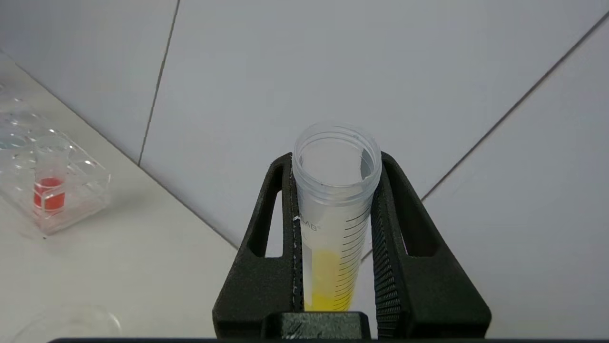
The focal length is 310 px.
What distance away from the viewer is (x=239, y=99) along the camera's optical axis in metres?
0.421

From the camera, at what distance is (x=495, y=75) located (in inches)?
11.64

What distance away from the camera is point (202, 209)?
527 mm

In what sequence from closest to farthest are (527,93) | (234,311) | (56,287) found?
(234,311)
(527,93)
(56,287)

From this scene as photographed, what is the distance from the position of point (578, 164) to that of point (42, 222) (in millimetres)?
596

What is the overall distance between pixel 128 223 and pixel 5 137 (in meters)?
0.213

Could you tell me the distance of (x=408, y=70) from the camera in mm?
325

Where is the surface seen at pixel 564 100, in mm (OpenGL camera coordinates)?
(237, 69, -281)

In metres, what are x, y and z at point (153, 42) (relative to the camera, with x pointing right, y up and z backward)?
(-0.220, 0.190, -0.440)

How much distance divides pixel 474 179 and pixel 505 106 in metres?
0.081

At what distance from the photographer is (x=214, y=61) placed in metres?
0.413

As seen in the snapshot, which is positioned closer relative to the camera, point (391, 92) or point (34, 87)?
point (391, 92)

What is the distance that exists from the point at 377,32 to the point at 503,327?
0.388 meters

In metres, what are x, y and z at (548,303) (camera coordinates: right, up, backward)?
(0.278, -0.147, -0.353)

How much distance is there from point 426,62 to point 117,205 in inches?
18.29

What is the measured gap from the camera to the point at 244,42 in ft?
1.268

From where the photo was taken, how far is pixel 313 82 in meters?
0.370

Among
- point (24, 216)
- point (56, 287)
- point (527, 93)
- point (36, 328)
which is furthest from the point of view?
point (24, 216)

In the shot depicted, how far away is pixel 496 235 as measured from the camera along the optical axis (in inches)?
13.74

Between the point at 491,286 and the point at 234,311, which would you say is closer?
the point at 234,311

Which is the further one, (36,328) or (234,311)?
(36,328)

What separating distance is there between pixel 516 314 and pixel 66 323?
0.516 metres

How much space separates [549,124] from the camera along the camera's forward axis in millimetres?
292
